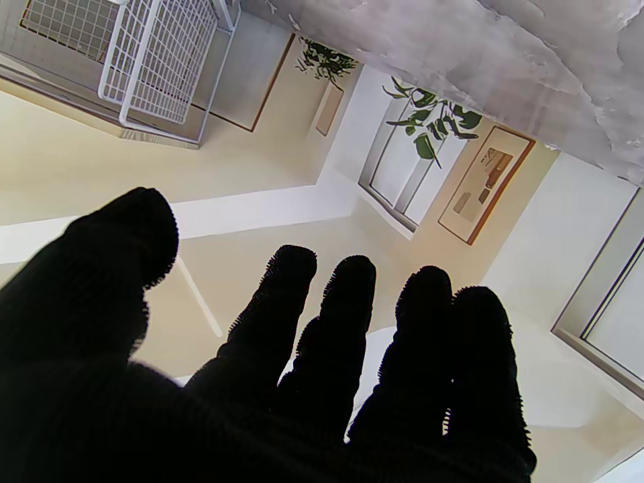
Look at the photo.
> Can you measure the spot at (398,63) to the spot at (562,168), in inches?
11.5 inches.
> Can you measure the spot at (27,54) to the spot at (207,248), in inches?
13.7 inches.
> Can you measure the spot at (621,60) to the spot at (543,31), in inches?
2.3 inches.
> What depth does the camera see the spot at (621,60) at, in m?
0.278 meters.
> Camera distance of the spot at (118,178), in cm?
47.6 centimeters.
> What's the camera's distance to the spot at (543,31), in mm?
279 millimeters.
